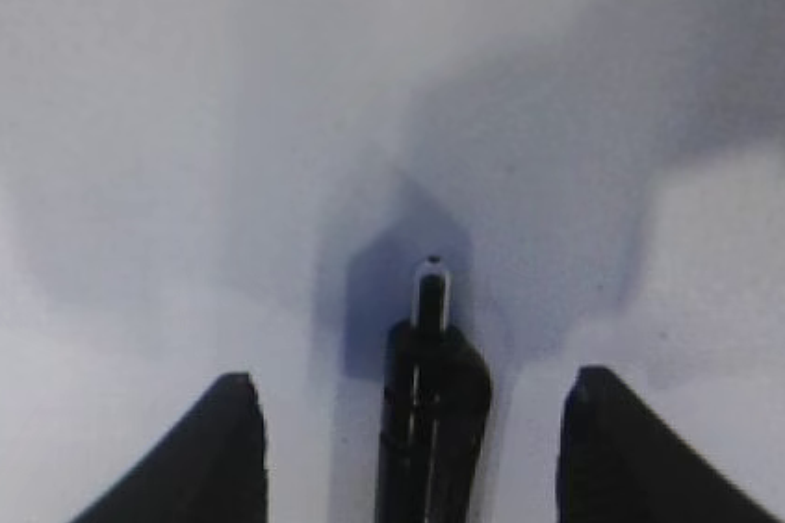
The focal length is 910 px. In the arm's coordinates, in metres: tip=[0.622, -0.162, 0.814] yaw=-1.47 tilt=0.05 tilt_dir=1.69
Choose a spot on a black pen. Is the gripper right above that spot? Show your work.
Black pen: at (429, 484)
Where the gripper would land: (407, 366)
Offset right in the picture ≈ 0.003 m
Offset up in the picture ≈ -0.018 m
Picture right, in the arm's axes = (cos(yaw), sin(yaw)) = (cos(-1.47), sin(-1.47)) = (0.101, -0.995)
Picture up, in the arm's axes = (-sin(yaw), cos(yaw)) = (0.995, 0.101)
Move = offset right * picture right + offset up * picture up = 0.003 * (0.101, -0.995) + (-0.018) * (0.995, 0.101) = (-0.018, -0.005) m
Target = tip + move = (0.622, -0.162) + (-0.018, -0.005) = (0.604, -0.167) m
Length of the move = sqrt((-0.018)^2 + (-0.005)^2) = 0.019 m
Lined up (within 0.02 m)? 0.019 < 0.02, so yes
